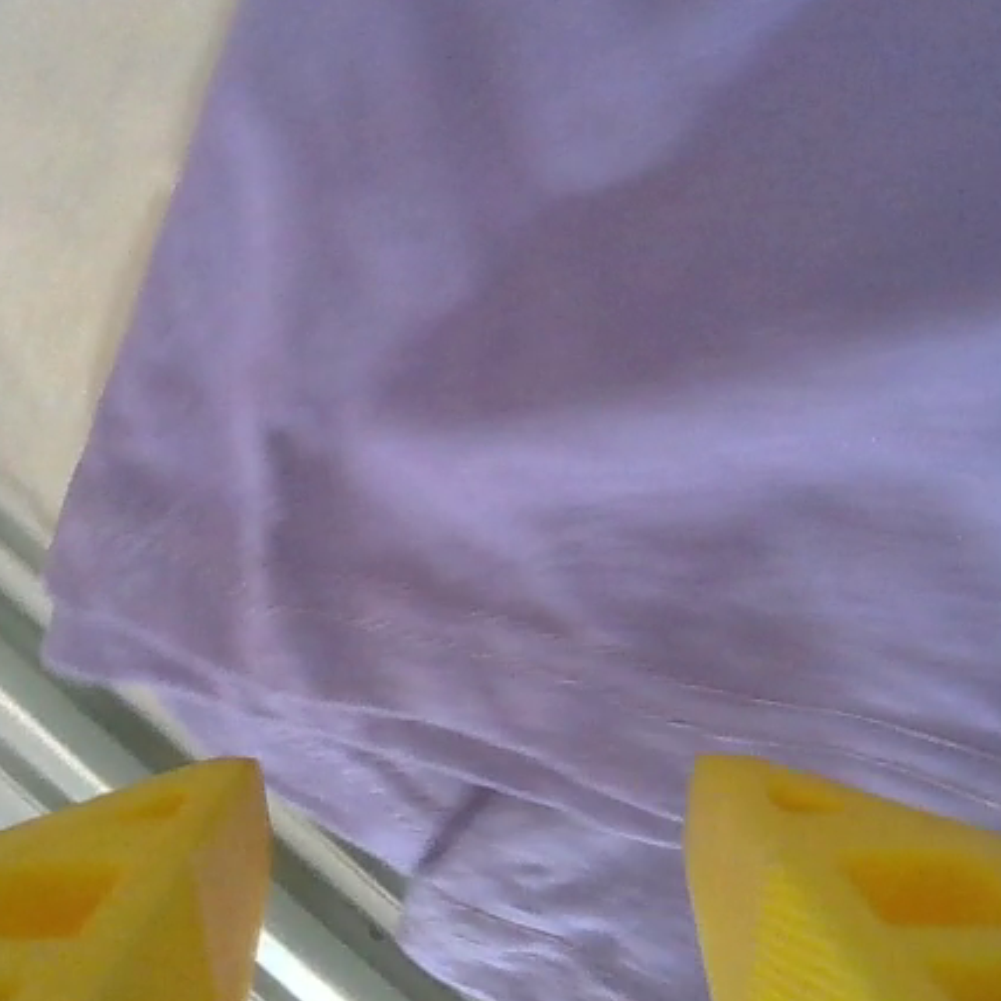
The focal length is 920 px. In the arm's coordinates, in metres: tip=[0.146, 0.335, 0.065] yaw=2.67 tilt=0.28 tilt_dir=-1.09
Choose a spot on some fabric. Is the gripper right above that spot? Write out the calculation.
Fabric: at (670, 349)
Going straight down, the gripper lands at: (549, 587)
Error right in the picture ≈ 0.017 m
Error up in the picture ≈ 0.038 m
Picture right, in the arm's axes = (cos(yaw), sin(yaw)) = (cos(2.67), sin(2.67)) = (-0.891, 0.454)
Picture up, in the arm's axes = (-sin(yaw), cos(yaw)) = (-0.454, -0.891)
Move = error right · picture right + error up · picture up = 0.017 · (-0.891, 0.454) + 0.038 · (-0.454, -0.891) = (-0.032, -0.026) m
Target = tip + move = (0.146, 0.335) + (-0.032, -0.026) = (0.114, 0.309) m
Distance to move = √((-0.032)² + (-0.026)²) = 0.041 m
Lined up (within 0.02 m)? 0.041 ≥ 0.02, so no
